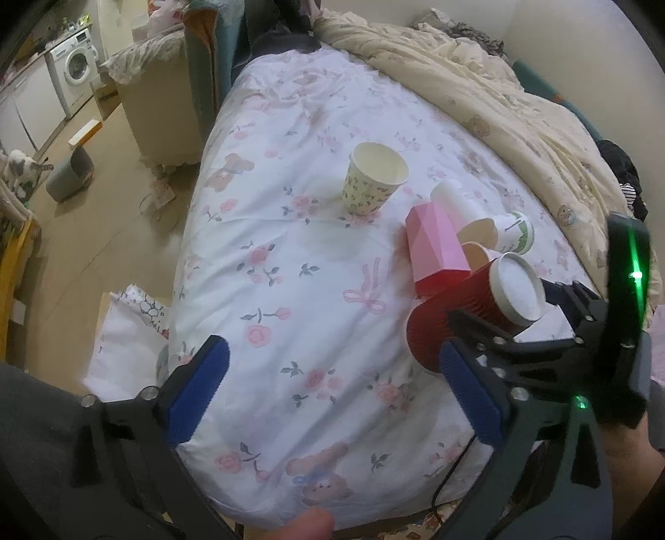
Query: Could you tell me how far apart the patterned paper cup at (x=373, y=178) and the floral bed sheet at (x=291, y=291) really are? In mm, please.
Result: roughly 141 mm
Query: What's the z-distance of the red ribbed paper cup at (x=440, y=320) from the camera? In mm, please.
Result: roughly 205 mm
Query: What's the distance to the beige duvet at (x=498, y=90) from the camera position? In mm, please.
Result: roughly 613 mm
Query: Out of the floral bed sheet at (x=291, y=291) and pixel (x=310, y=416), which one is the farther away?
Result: the floral bed sheet at (x=291, y=291)
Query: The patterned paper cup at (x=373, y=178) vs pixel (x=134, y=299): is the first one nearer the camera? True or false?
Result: true
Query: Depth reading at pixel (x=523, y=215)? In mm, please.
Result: roughly 301 mm
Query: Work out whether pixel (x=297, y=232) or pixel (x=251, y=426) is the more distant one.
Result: pixel (x=297, y=232)
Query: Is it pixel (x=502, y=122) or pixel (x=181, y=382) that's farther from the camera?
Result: pixel (x=502, y=122)
